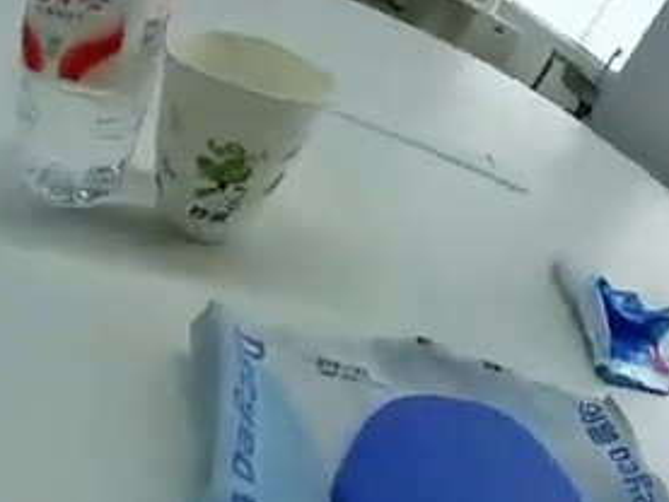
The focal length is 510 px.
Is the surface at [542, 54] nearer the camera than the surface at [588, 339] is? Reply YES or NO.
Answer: NO
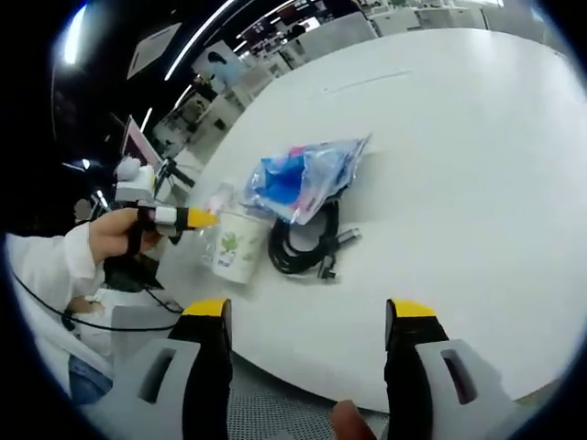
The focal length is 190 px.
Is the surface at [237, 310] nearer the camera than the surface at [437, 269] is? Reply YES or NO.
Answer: NO
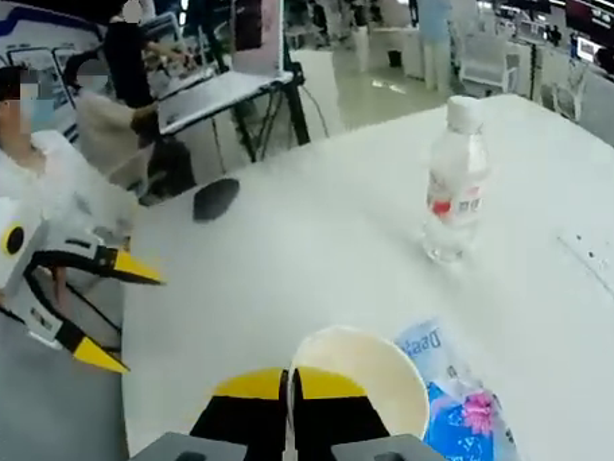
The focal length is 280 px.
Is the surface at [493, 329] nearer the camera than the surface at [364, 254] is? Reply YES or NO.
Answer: YES
